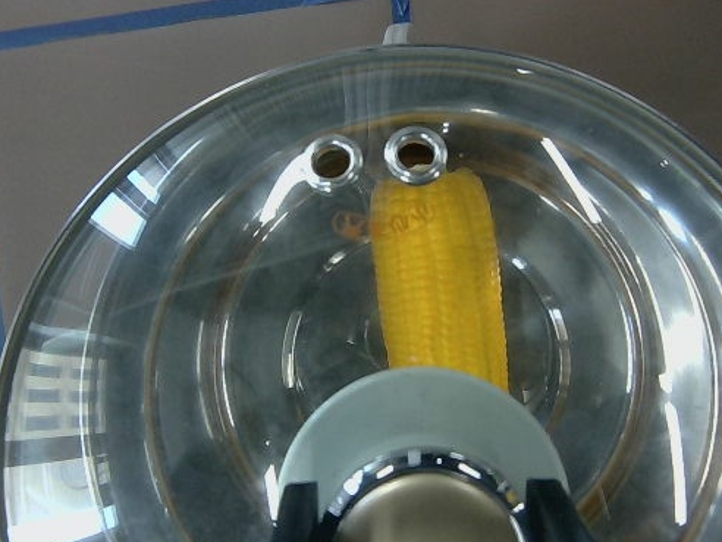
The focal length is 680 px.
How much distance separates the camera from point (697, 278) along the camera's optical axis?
0.221m

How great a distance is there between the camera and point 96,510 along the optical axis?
0.714ft

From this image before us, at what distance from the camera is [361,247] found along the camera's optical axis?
0.275 metres

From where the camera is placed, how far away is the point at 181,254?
235 millimetres

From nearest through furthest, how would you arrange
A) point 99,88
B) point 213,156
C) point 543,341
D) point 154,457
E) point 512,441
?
point 512,441, point 213,156, point 154,457, point 543,341, point 99,88

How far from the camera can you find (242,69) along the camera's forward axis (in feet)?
1.167

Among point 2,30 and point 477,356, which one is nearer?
point 477,356

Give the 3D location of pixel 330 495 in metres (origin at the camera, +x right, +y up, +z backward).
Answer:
(-0.007, -0.050, -0.151)

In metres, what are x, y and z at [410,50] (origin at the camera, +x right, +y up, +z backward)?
(0.015, 0.068, -0.207)

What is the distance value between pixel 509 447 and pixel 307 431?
0.160 ft

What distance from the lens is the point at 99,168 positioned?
0.364 m

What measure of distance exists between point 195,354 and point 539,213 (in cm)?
14.0

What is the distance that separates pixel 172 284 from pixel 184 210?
29 millimetres

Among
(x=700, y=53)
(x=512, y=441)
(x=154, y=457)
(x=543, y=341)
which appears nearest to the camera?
(x=512, y=441)

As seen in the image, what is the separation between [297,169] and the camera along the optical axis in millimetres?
237

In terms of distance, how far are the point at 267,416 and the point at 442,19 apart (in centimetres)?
21.6

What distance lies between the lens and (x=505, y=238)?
26.6cm

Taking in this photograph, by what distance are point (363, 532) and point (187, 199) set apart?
0.125m

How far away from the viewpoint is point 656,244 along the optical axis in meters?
0.228

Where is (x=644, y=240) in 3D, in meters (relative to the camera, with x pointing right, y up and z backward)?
(0.098, 0.011, -0.231)

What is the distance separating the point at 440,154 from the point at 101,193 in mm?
113

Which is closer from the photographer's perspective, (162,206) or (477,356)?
(162,206)
